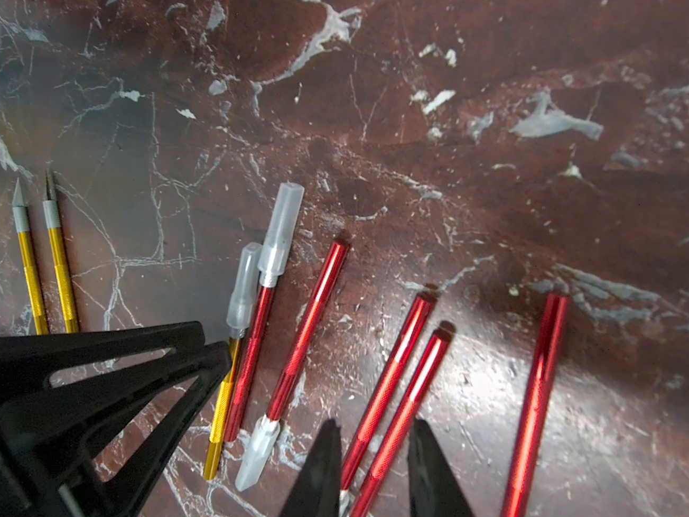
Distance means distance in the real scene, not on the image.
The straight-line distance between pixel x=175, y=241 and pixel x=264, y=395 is 9.9 centimeters.
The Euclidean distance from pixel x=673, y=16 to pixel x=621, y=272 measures 6.9 centimeters.
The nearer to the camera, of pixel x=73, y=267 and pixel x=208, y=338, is pixel x=208, y=338.
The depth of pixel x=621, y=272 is 10.5 centimeters.
